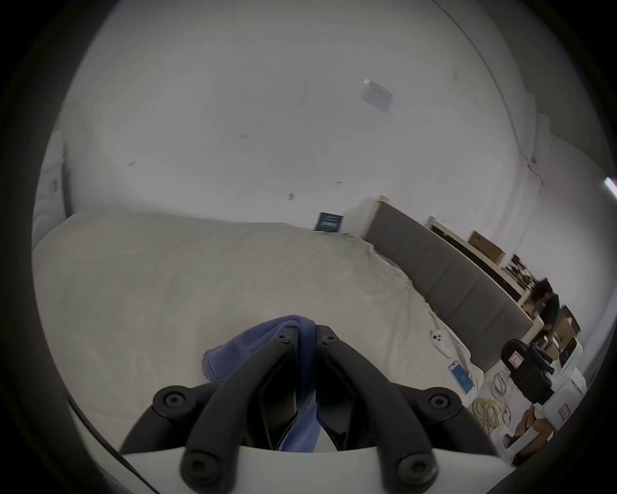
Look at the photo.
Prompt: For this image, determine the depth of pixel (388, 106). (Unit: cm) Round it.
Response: 88 centimetres

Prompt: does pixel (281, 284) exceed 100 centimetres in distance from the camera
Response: No

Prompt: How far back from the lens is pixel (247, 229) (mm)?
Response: 904 millimetres

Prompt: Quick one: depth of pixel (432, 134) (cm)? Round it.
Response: 106 centimetres

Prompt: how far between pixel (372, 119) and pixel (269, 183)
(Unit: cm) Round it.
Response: 76 centimetres

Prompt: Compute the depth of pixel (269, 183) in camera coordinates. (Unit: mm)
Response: 968 millimetres

